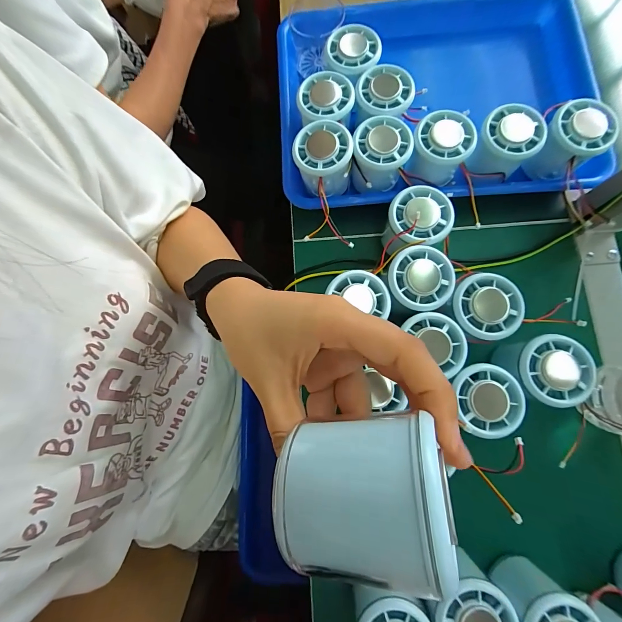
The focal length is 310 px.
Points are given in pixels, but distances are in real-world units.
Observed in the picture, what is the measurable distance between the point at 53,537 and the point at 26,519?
1.24 inches

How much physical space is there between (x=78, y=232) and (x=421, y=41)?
433 mm

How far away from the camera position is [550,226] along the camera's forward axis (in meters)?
0.33

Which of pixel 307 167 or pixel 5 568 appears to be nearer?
pixel 5 568

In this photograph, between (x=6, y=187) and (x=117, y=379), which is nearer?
(x=6, y=187)

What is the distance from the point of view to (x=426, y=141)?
0.958 ft

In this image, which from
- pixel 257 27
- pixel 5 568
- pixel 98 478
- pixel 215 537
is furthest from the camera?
pixel 257 27

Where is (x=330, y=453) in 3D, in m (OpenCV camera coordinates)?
(0.007, 0.055, 0.118)

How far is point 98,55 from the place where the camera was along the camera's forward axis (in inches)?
12.03

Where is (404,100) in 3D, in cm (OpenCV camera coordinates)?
(9.0, -20.3, 29.5)

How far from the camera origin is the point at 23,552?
18.9cm

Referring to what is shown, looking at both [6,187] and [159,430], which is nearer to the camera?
[6,187]

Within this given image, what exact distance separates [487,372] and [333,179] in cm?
22.2

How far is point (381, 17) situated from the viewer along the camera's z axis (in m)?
0.35

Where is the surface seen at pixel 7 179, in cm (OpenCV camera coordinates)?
(-16.7, -7.2, 16.9)

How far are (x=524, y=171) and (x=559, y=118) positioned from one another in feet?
0.16

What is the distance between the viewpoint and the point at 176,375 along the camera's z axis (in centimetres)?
33.2

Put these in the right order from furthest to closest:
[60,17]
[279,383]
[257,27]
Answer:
[257,27], [60,17], [279,383]

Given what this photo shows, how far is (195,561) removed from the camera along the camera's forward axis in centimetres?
40.9

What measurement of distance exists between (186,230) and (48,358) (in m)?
0.16

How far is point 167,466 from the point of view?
0.35m

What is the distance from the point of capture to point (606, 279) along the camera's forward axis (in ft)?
1.02

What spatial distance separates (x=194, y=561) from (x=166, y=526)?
0.292ft
